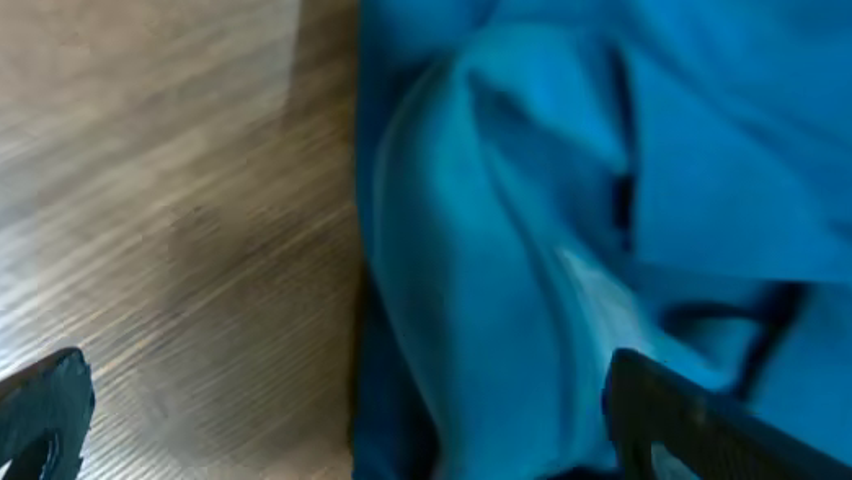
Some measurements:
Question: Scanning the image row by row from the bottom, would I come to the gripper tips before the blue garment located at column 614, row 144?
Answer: Yes.

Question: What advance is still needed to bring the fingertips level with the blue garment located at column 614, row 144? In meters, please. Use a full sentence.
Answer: Ignoring sideways offset, the blue garment located at column 614, row 144 is ahead of the fingertips along the gripper's axis by 0.125 meters.

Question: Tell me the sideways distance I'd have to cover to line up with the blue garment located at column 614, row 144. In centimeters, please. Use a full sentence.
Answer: Measured left/right from the fingertips, the blue garment located at column 614, row 144 sits 10.4 centimeters right.

